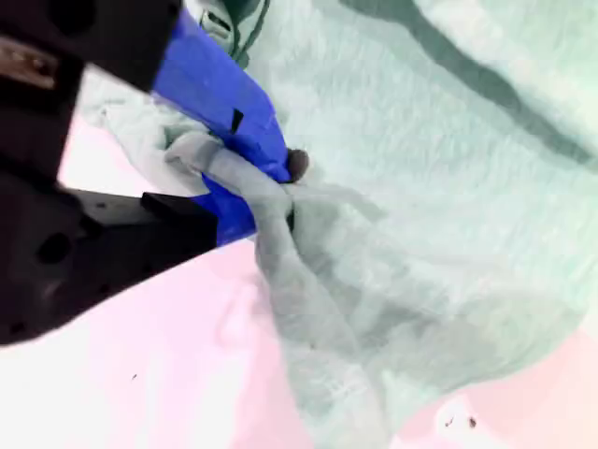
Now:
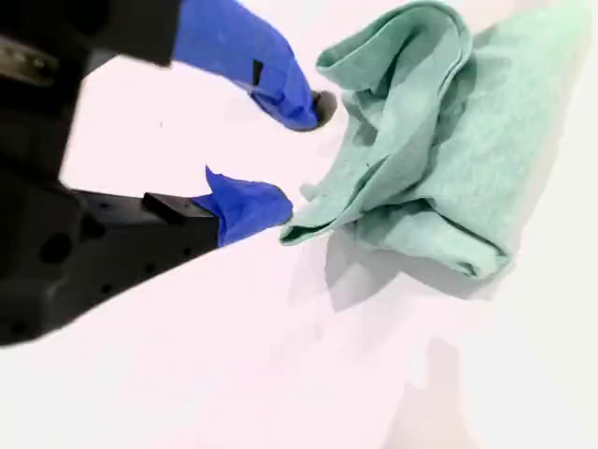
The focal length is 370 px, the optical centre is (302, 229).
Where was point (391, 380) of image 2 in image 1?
[239, 269]
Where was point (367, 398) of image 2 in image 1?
[218, 283]
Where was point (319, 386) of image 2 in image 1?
[179, 268]
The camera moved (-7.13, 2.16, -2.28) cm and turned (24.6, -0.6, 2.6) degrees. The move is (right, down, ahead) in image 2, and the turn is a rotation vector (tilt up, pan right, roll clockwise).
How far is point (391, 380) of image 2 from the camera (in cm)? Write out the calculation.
In image 1: (239, 269)
Lens distortion: small
Without the rotation = (239, 269) rotated by (-24.6, 0.6, -2.6) degrees = (240, 452)
Shift in x = 240 - 391 = -151 px
Pixels from centre = 240 - 302 = -62 px
Depth = (focal length · move right - pixels from centre · move ahead) / shift = (370 · (-7.13) - (-62) · (-2.28)) / (-151) = (-2638.1 - 141.36) / (-151) = -2779.46 / (-151) = 18.4 cm
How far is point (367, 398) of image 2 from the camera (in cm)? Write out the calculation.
In image 1: (218, 283)
Lens distortion: small
Without the rotation = (218, 283) rotated by (-24.6, 0.6, -2.6) degrees = (214, 473)
Shift in x = 214 - 367 = -153 px
Pixels from centre = 214 - 302 = -88 px
Depth = (focal length · move right - pixels from centre · move ahead) / shift = (370 · (-7.13) - (-88) · (-2.28)) / (-153) = (-2638.1 - 200.64) / (-153) = -2838.74 / (-153) = 18.6 cm
